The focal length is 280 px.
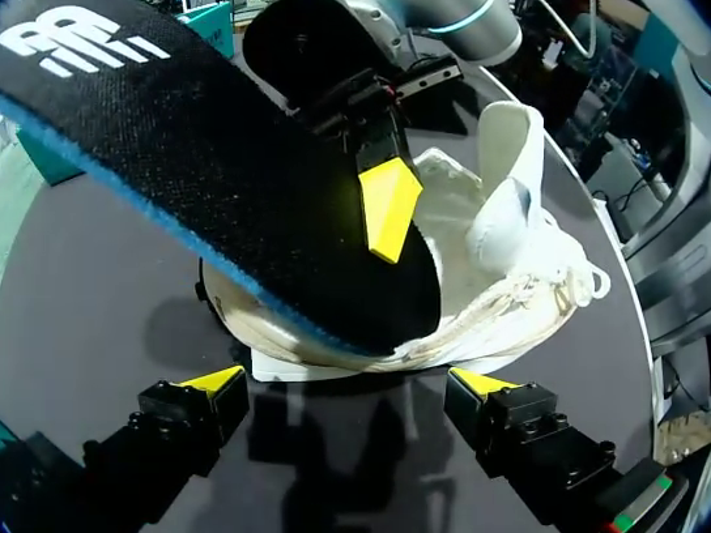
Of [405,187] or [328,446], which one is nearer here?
[405,187]

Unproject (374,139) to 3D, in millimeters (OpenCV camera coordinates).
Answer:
(9, -59, 119)

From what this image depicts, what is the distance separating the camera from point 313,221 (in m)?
0.084

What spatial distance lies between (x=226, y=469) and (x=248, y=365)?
0.079m

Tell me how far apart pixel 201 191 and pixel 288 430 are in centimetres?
15.9

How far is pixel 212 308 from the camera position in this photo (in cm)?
18.5

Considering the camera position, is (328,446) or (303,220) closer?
(303,220)

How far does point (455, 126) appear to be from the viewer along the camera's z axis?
1.117 ft

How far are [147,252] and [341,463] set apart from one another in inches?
9.35

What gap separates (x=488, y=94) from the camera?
0.441m

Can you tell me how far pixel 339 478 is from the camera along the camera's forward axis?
0.140 m

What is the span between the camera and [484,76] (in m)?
0.513

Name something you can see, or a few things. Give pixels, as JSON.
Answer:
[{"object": "shoe", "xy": [506, 241]}]

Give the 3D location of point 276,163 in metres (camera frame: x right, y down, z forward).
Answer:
(-0.023, -0.030, 0.075)

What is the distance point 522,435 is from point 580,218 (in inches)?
15.03

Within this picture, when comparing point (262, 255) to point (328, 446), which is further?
point (328, 446)

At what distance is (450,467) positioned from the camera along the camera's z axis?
5.81 inches

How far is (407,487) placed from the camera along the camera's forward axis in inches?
5.49
